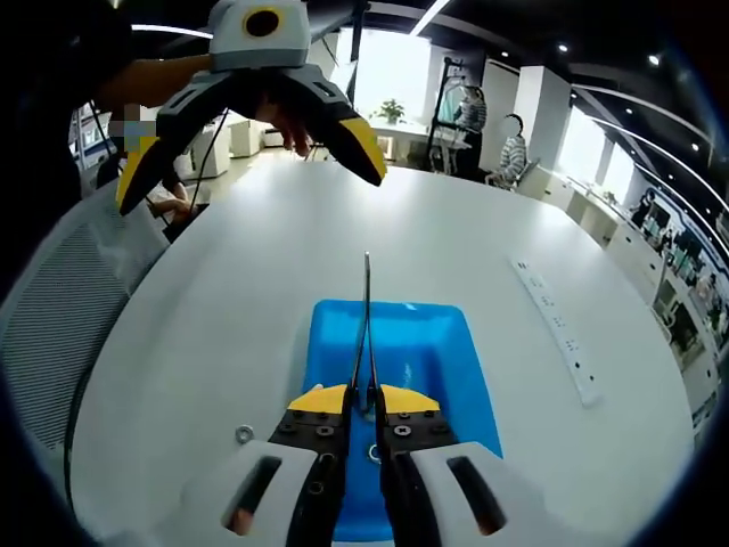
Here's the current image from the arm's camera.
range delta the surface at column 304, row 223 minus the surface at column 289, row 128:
7.7 inches
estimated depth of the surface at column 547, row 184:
102.9 inches
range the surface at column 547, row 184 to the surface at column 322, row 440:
156.8 inches
